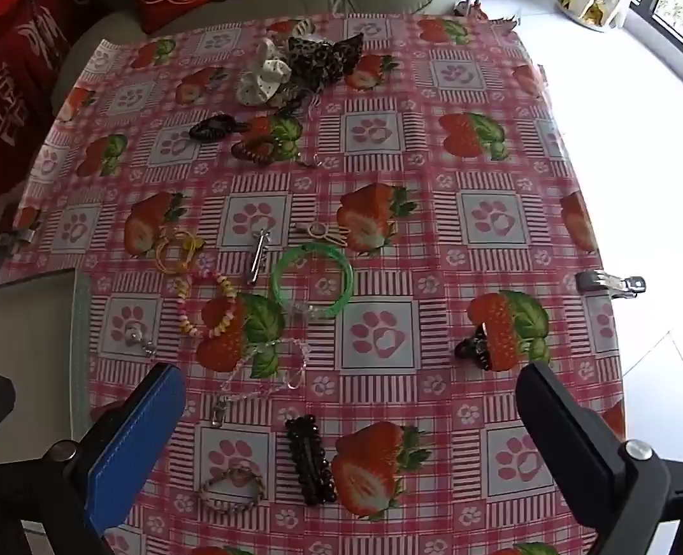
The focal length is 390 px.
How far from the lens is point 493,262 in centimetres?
37.3

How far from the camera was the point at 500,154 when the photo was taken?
428 millimetres

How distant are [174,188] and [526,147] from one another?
0.43 metres

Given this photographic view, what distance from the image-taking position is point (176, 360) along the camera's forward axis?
35.2cm

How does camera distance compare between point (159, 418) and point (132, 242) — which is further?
point (132, 242)

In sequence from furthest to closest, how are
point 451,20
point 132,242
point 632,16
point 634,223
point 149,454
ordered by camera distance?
point 632,16
point 634,223
point 451,20
point 132,242
point 149,454

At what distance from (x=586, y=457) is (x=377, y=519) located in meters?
0.27

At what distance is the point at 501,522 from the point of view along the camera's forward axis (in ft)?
0.91

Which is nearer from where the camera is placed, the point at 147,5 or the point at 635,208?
the point at 147,5

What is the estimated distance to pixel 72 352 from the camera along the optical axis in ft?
1.06

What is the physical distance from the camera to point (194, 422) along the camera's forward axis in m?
0.33

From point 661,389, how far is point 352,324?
1063 mm

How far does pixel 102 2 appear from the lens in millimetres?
1137

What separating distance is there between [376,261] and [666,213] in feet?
4.32

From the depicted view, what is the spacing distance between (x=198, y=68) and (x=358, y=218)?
1.278ft

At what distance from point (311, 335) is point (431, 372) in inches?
4.43

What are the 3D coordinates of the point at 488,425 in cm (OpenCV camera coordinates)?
(12.8, 13.2, 31.2)

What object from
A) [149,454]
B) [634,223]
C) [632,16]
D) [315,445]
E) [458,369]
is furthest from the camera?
[632,16]

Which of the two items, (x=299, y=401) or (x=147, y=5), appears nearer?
(x=299, y=401)

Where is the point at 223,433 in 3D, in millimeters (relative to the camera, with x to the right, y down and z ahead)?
(-106, 142, 324)

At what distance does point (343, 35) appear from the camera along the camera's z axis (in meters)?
0.54

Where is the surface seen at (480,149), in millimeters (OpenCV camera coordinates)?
(166, -152, 431)

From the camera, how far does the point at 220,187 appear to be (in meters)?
0.43
